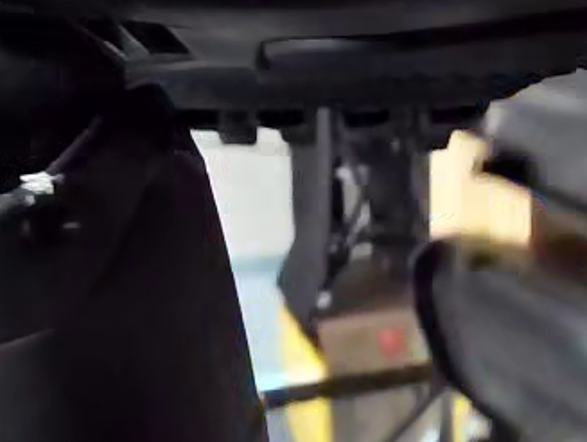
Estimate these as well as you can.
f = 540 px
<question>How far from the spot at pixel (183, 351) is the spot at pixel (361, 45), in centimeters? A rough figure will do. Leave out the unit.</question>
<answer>5</answer>
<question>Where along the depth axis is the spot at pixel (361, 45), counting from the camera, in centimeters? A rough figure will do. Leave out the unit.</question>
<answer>6</answer>
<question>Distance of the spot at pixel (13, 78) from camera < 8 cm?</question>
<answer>yep</answer>
